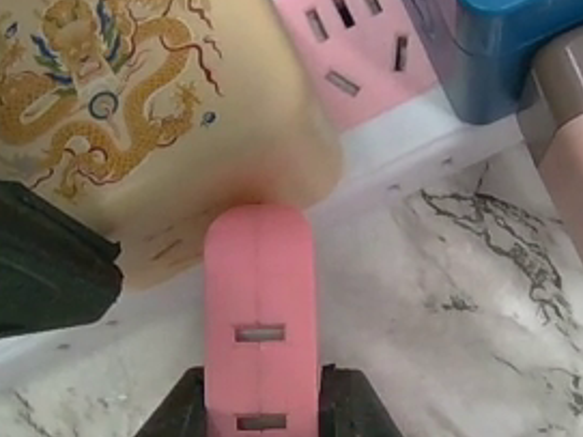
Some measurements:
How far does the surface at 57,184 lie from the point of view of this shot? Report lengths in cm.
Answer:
12.4 centimetres
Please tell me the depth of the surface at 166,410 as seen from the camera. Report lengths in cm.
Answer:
12.2 centimetres
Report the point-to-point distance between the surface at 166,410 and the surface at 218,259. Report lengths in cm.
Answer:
2.3 centimetres
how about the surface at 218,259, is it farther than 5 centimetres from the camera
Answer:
Yes
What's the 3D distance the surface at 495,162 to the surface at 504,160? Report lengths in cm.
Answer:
0.2 centimetres
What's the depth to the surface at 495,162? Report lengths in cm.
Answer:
20.1 centimetres
